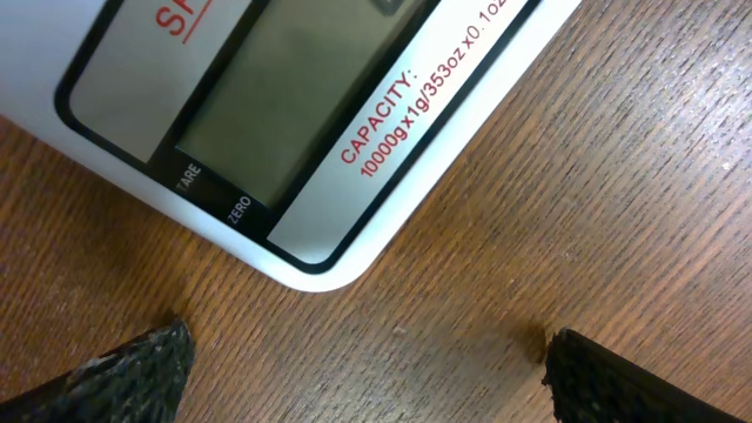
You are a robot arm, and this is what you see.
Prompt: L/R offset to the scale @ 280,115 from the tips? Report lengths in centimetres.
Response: Best guess: 1.6cm to the left.

